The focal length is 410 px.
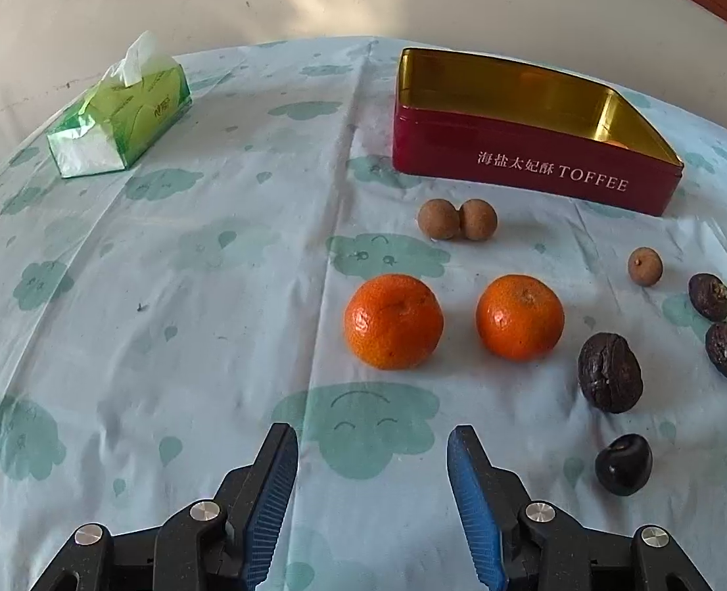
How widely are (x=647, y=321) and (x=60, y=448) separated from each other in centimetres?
32.5

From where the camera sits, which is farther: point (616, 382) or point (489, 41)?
point (489, 41)

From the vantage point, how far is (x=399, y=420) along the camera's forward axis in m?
0.16

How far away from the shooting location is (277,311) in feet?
0.65

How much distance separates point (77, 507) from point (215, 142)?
0.29m

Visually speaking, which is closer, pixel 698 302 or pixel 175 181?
pixel 698 302

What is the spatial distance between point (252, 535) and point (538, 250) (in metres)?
0.22

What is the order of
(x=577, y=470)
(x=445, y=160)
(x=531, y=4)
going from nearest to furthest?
(x=577, y=470), (x=445, y=160), (x=531, y=4)

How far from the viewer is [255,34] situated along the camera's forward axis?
0.63 m

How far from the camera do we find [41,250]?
23.9 centimetres

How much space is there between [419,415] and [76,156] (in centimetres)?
36.3

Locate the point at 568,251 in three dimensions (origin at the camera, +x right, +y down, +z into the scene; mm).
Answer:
(129, -30, 231)

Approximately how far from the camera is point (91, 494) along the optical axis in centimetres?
13.3

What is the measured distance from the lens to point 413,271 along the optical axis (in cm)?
21.7

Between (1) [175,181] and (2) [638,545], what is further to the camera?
(1) [175,181]

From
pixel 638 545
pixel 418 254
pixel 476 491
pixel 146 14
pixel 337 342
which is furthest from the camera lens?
pixel 146 14

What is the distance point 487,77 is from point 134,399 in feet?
1.37

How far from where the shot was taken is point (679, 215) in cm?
27.1

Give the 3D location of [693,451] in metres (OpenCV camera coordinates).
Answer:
(0.168, 0.075, 0.142)

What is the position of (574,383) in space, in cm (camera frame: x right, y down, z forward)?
(10.1, 4.1, 17.1)

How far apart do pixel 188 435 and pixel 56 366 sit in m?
0.10

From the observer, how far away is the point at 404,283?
0.17m

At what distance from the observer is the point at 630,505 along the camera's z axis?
13.0 centimetres
